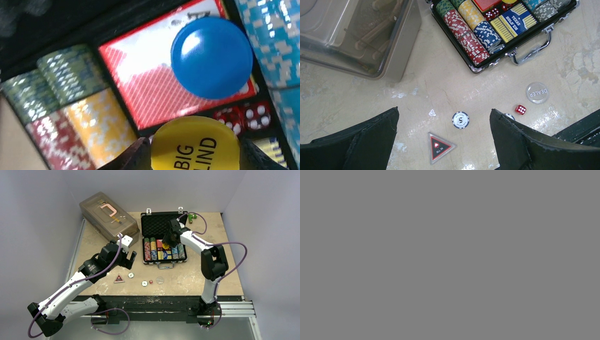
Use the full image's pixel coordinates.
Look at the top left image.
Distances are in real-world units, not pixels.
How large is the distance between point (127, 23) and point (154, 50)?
24 millimetres

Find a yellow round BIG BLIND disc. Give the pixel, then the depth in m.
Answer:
(195, 148), 0.142 m

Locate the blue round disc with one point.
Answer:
[211, 58]

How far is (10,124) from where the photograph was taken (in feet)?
1.037

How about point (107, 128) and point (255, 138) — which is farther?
point (107, 128)

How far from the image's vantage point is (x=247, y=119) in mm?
171

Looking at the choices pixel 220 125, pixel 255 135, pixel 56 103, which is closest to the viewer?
pixel 220 125

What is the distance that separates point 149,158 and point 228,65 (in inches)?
2.74

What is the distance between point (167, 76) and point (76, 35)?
2.49 inches

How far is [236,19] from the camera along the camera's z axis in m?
0.155

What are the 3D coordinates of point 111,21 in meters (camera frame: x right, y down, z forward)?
(-0.022, -0.038, 0.177)

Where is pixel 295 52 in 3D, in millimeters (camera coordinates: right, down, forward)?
(70, -16, 128)

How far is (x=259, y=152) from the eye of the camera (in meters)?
0.111

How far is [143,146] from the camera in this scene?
0.420 ft

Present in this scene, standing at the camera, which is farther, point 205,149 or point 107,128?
point 107,128

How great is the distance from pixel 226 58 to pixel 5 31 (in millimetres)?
146

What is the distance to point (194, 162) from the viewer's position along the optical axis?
14.6 centimetres

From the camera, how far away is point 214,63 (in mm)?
161

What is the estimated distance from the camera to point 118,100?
0.690 ft
